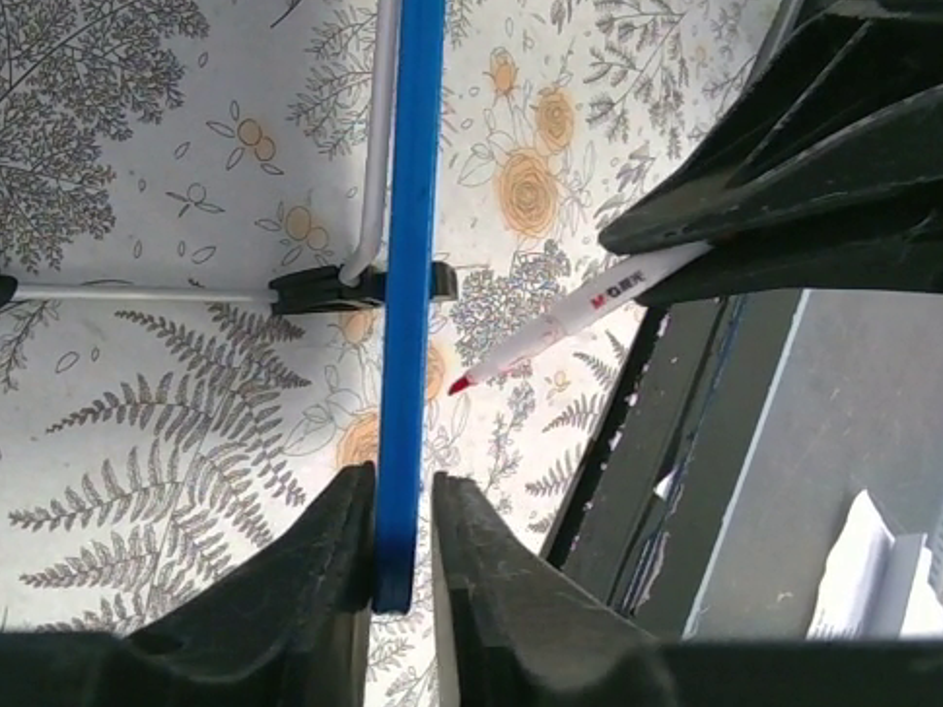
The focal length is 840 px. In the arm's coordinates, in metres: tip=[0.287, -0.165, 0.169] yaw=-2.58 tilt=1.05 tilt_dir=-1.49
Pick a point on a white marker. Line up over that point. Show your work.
White marker: pixel (644, 270)
Spot straight below the gripper: (103, 448)
Gap right in the picture ≈ 0.091 m
Gap up in the picture ≈ 0.050 m
Picture right, in the arm's axes = (cos(yaw), sin(yaw)) = (cos(-2.58), sin(-2.58)) = (-0.846, -0.533)
Picture up, in the arm's axes = (-sin(yaw), cos(yaw)) = (0.533, -0.846)
Move = gap right * picture right + gap up * picture up = 0.091 * (-0.846, -0.533) + 0.050 * (0.533, -0.846) = (-0.050, -0.091) m
New position = tip + move = (0.287, -0.165) + (-0.050, -0.091) = (0.237, -0.256) m
Length of the move = sqrt((-0.050)^2 + (-0.091)^2) = 0.104 m
Lined up before moving (within 0.02 m)? 0.104 >= 0.02, so no
